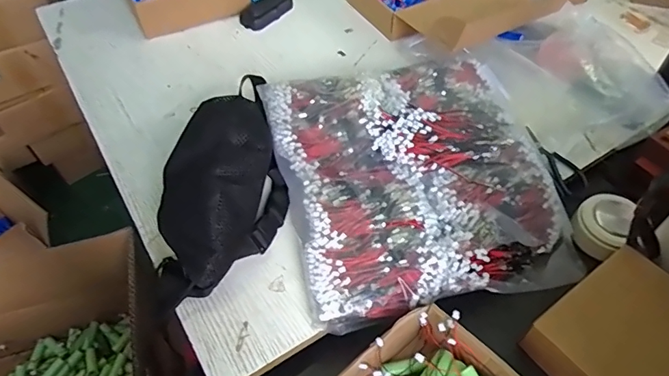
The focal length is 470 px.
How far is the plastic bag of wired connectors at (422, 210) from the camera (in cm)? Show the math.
Edge pixels: (289, 218), (544, 162)
True span ≈ 32.6 cm
Span in the image = sqrt((544 - 289)^2 + (218 - 162)^2) = 261 px
Depth = focal length * true span / span in the image = 470 * 32.6 / 261 = 58.7 cm
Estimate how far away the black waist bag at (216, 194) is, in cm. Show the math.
Edge pixels: (259, 76), (160, 313)
True span ≈ 29.0 cm
Span in the image = sqrt((259 - 160)^2 + (313 - 76)^2) = 257 px
Depth = focal length * true span / span in the image = 470 * 29.0 / 257 = 53.0 cm
